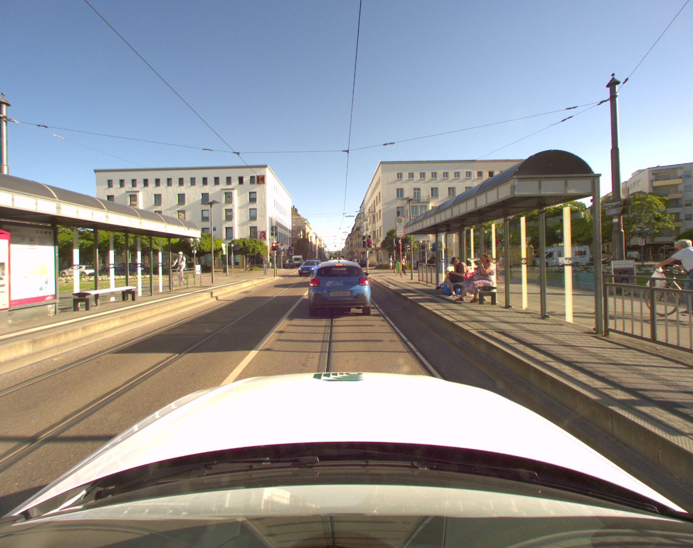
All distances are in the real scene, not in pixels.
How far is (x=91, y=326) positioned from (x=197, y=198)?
5166cm

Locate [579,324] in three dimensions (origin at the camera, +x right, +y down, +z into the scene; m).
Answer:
(4.15, 0.88, 5.65)

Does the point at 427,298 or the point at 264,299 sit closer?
the point at 427,298

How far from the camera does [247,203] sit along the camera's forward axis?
169 feet

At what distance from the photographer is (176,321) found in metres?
7.86

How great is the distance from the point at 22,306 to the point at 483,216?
35.5ft

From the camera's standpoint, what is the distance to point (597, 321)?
6073 millimetres

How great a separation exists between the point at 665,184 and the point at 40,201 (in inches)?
3547

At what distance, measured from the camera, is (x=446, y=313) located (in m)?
6.42

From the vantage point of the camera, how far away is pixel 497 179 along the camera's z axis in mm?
5460

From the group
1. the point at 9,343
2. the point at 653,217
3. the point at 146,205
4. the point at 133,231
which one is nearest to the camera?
the point at 9,343

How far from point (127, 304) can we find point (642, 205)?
77.6m

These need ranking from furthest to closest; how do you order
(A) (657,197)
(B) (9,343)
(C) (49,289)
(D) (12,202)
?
(A) (657,197)
(C) (49,289)
(D) (12,202)
(B) (9,343)

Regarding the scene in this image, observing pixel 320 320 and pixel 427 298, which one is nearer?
pixel 320 320

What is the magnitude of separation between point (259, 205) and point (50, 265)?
1842 inches

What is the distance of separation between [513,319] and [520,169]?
2752mm

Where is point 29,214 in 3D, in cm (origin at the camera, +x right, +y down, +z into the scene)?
(-733, -137, 662)

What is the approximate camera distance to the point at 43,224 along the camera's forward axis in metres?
7.09

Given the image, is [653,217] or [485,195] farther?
[653,217]

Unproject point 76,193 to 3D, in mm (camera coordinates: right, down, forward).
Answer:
(-6302, -1861, 6704)

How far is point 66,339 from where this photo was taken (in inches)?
212

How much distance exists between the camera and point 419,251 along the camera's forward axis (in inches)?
2084

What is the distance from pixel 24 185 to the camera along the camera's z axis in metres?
5.39
